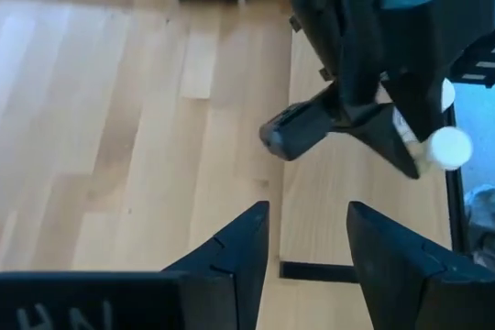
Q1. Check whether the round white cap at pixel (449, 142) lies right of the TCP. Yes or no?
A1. Yes.

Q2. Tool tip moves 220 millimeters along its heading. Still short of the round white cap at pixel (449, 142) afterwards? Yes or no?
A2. No.

